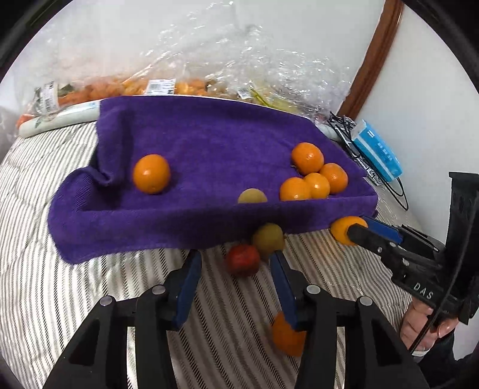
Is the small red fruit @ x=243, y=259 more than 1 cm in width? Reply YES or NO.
YES
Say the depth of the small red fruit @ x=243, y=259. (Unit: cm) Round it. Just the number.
12
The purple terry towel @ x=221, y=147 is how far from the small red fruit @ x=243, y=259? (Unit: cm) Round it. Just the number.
15
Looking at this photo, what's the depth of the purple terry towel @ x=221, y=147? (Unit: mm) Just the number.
219
